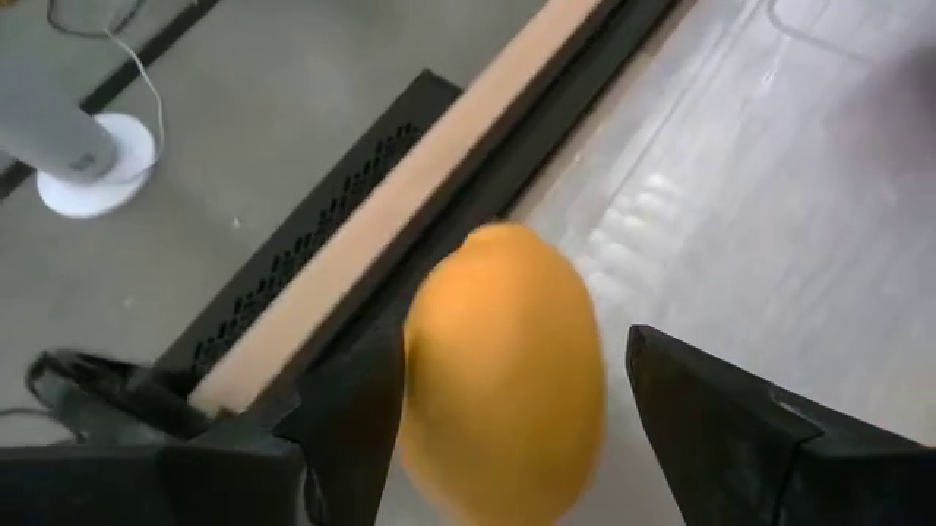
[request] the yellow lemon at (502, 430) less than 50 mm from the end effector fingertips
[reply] Yes
